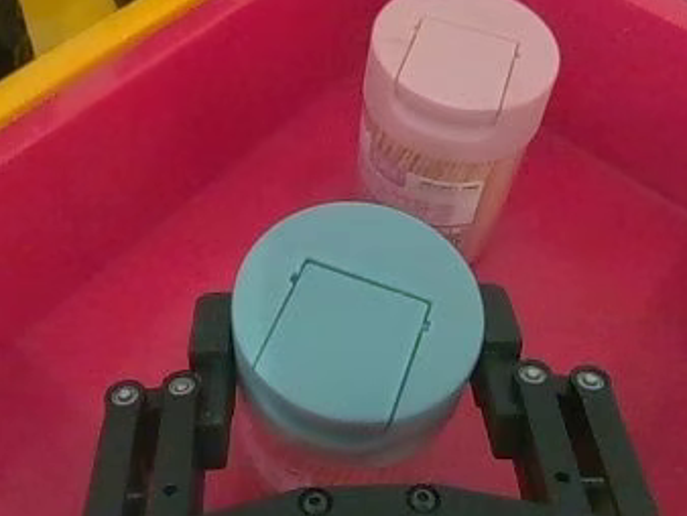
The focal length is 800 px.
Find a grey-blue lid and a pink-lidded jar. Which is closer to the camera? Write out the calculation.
Grey-blue lid: pixel (350, 324), depth ≈ 15.1 cm
Pink-lidded jar: pixel (460, 92), depth ≈ 19.8 cm
Compare the depths: 15.1 < 19.8
Answer: grey-blue lid
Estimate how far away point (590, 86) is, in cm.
27.3
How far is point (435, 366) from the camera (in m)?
0.146
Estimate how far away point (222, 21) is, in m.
0.231
